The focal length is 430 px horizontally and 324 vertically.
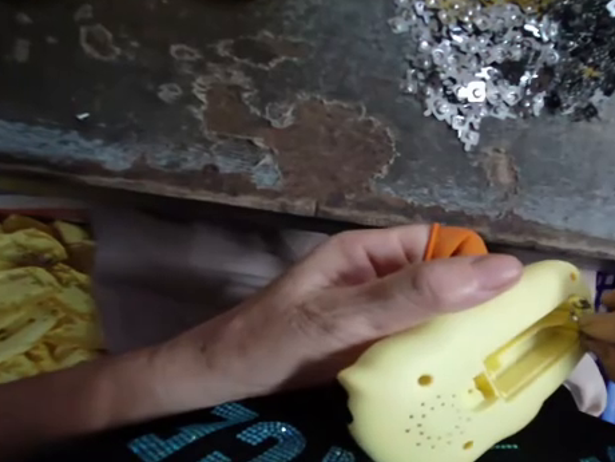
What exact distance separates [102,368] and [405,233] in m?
0.124

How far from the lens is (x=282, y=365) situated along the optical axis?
133 millimetres

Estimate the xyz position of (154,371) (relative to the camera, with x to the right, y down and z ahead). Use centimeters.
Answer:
(-5.1, 6.3, 15.5)

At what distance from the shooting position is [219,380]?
143 mm

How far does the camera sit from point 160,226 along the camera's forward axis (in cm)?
41.3

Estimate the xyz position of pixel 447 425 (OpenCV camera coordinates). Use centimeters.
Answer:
(3.9, 7.5, 11.2)

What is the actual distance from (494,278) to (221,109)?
18.0cm

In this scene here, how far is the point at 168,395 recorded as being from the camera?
0.151 m

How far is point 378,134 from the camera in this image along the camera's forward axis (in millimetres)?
233

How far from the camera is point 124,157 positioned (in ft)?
0.792

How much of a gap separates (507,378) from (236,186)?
0.169 meters

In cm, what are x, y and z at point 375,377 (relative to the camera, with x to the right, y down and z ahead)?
(1.7, 5.2, 11.2)

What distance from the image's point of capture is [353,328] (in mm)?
124

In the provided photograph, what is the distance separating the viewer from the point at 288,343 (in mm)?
131

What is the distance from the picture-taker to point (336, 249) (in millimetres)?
154

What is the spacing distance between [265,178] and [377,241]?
9.6cm
